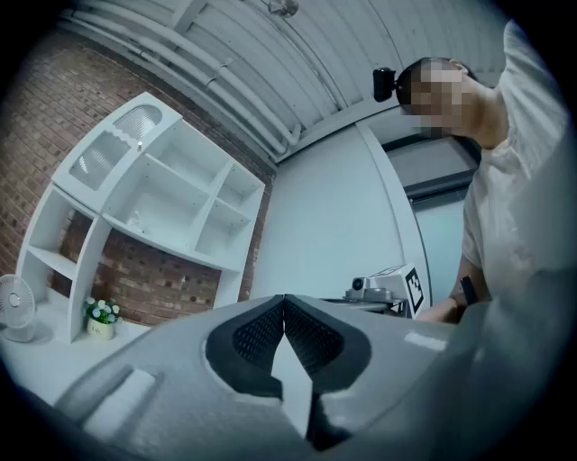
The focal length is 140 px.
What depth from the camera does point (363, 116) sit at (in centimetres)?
104.7

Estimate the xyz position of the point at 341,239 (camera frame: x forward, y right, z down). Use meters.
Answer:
(0.780, 0.330, 0.059)

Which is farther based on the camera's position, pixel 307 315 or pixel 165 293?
pixel 165 293

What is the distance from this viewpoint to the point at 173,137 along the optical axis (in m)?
0.61

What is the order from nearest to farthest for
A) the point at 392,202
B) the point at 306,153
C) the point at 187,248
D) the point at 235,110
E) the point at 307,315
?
the point at 307,315
the point at 187,248
the point at 392,202
the point at 235,110
the point at 306,153

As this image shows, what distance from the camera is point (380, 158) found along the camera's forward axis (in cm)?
78.7

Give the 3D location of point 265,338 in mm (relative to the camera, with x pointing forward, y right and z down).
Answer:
(75, -14, 73)

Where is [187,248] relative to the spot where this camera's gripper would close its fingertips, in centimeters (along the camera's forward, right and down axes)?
(43.7, -46.7, 3.4)

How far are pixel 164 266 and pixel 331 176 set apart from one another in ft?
4.39

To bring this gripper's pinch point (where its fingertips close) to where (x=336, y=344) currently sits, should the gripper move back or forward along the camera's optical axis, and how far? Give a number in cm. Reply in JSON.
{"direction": "back", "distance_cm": 6.0}

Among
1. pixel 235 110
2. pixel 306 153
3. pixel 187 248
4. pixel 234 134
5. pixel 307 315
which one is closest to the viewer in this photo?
pixel 307 315

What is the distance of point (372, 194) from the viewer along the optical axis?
757mm

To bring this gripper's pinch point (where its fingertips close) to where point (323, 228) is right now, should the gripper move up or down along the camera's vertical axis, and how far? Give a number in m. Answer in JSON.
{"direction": "up", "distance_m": 0.060}

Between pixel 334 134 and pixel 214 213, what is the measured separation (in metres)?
1.47

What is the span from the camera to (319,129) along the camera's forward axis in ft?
4.21

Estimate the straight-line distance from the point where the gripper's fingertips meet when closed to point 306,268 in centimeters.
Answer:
76.9

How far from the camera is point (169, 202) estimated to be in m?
0.66

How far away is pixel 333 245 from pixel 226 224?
2.419ft

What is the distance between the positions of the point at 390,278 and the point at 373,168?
0.95 m

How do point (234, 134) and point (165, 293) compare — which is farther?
point (234, 134)

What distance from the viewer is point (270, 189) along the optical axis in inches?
61.13

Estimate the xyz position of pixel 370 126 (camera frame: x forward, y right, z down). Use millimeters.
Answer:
(1070, 863, -1060)

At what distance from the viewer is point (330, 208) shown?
0.93 metres

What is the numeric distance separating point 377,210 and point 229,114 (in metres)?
1.49

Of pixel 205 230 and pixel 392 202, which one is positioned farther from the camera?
pixel 205 230

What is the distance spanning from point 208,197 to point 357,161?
1079mm

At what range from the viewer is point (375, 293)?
0.546ft
